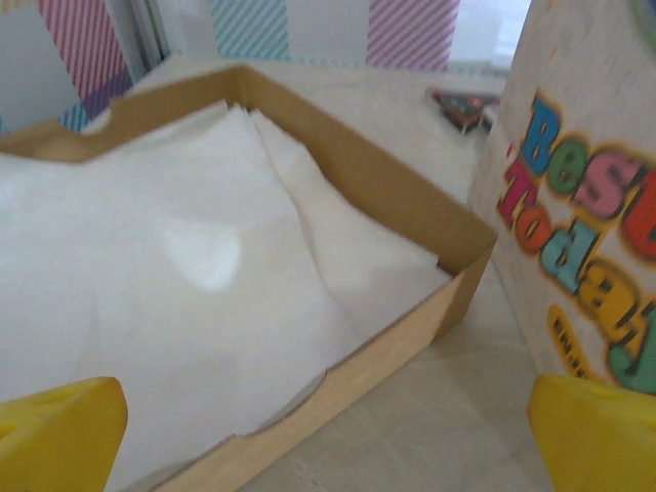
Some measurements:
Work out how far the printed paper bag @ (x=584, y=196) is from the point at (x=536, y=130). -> Around 1.9 in
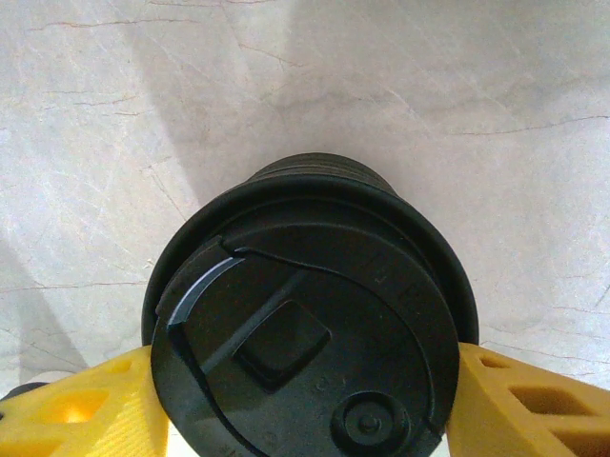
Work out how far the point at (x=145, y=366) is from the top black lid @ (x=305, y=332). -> Around 1.4 in
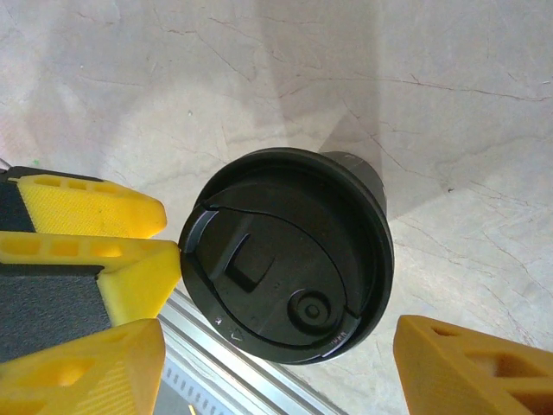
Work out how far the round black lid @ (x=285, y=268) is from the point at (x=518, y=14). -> Around 6.8 in
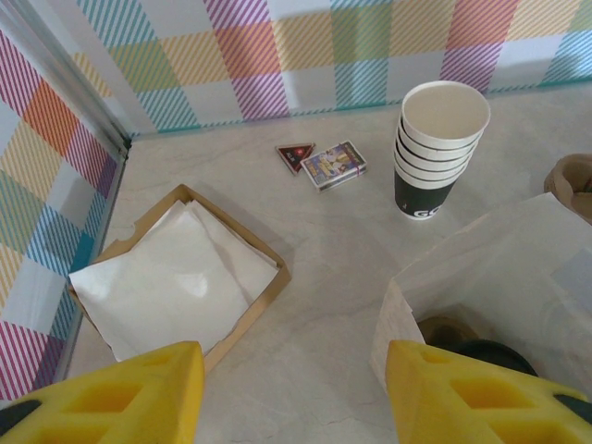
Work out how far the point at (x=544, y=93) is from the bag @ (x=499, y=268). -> Around 18.8 in
